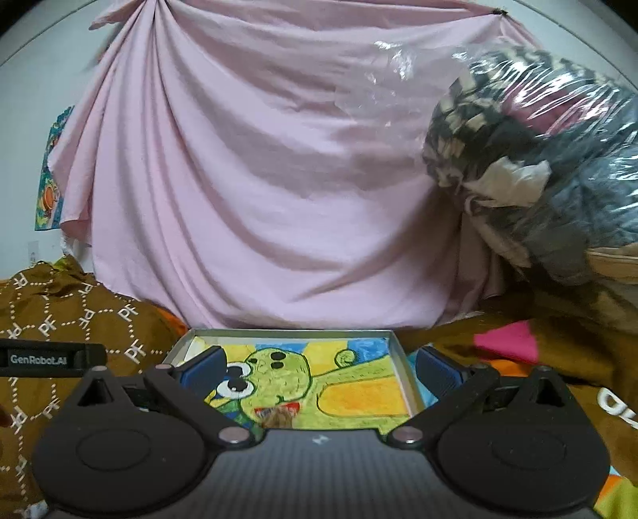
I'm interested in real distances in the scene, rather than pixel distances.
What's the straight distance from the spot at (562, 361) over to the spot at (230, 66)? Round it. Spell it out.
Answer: seventy-nine centimetres
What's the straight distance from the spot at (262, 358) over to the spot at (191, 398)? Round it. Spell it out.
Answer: forty centimetres
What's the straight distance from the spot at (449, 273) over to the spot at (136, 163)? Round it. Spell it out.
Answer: sixty-four centimetres
